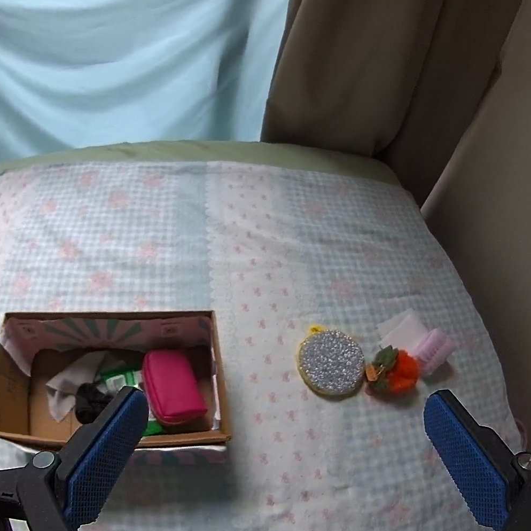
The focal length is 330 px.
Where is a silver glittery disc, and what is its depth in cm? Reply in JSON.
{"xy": [330, 359], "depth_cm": 49.8}
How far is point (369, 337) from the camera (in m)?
0.551
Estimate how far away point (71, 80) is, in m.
0.660
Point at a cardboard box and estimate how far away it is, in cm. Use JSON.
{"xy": [39, 344], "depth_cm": 39.2}
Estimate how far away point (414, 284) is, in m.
0.638
